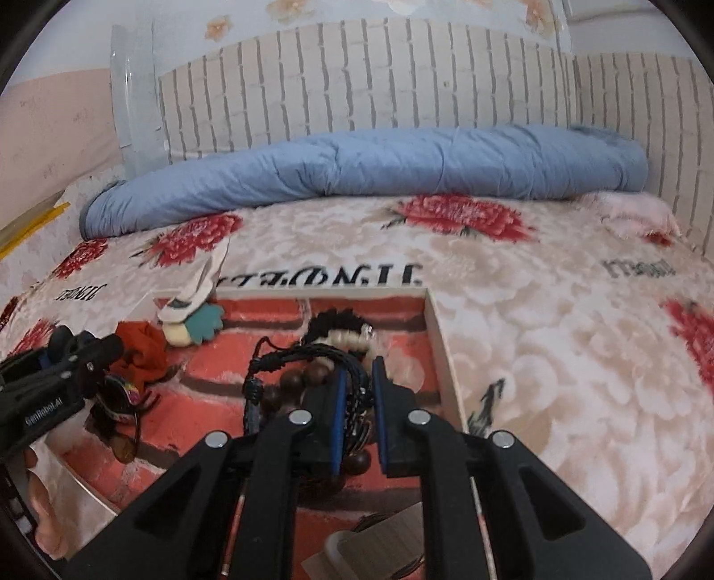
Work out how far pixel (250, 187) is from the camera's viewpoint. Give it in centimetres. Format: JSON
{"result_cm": 60.2}

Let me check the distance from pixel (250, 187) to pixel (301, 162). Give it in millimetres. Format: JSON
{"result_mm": 140}

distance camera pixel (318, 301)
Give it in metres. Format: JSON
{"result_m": 0.267}

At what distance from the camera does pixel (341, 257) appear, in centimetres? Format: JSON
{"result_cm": 36.9}

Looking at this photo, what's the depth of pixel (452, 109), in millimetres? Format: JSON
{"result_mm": 833}

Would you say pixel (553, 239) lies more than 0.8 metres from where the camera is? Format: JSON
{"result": false}

